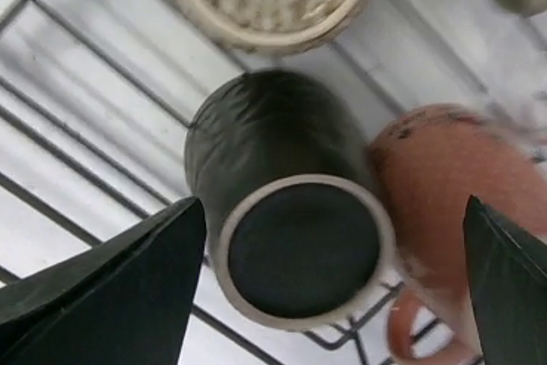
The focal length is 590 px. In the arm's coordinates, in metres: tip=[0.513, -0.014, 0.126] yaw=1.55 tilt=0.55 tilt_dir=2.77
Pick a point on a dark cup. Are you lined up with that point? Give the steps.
Dark cup: at (300, 229)
Going straight down, the gripper lands at: (326, 198)
Offset right in the picture ≈ -0.008 m
Offset up in the picture ≈ -0.009 m
Picture right, in the arm's axes = (cos(yaw), sin(yaw)) = (cos(1.55), sin(1.55)) = (0.021, 1.000)
Picture up, in the arm's axes = (-sin(yaw), cos(yaw)) = (-1.000, 0.021)
Move = offset right × picture right + offset up × picture up = -0.008 × (0.021, 1.000) + (-0.009) × (-1.000, 0.021) = (0.009, -0.008) m
Target = tip + move = (0.513, -0.014) + (0.009, -0.008) = (0.522, -0.022) m
Length of the move = √(0.009² + (-0.008)²) = 0.012 m
Lined up (within 0.02 m)? 0.012 < 0.02, so yes
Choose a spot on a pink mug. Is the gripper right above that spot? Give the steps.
Pink mug: at (441, 155)
Going straight down, the gripper lands at: (326, 198)
Offset right in the picture ≈ 0.045 m
Offset up in the picture ≈ -0.006 m, after correcting for the viewing angle (in raw pixels, the point is above the landing spot)
Picture right, in the arm's axes = (cos(yaw), sin(yaw)) = (cos(1.55), sin(1.55)) = (0.021, 1.000)
Picture up, in the arm's axes = (-sin(yaw), cos(yaw)) = (-1.000, 0.021)
Move = offset right × picture right + offset up × picture up = 0.045 × (0.021, 1.000) + (-0.006) × (-1.000, 0.021) = (0.007, 0.045) m
Target = tip + move = (0.513, -0.014) + (0.007, 0.045) = (0.520, 0.031) m
Length of the move = √(0.007² + 0.045²) = 0.046 m
Lined up (within 0.02 m)? 0.046 ≥ 0.02, so no
